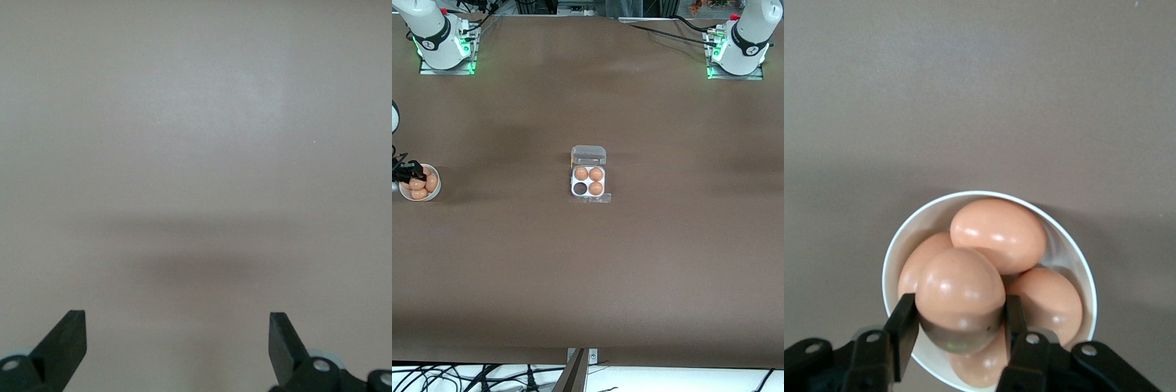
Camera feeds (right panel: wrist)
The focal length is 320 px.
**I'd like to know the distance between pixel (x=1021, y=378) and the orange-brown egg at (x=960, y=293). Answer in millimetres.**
~54 mm

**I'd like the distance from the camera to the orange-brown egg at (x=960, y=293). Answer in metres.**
~0.137 m

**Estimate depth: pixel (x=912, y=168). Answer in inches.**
~8.7 in

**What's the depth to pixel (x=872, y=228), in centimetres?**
~23.5 cm

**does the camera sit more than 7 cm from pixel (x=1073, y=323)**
yes

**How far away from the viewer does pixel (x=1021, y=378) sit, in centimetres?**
~8.8 cm

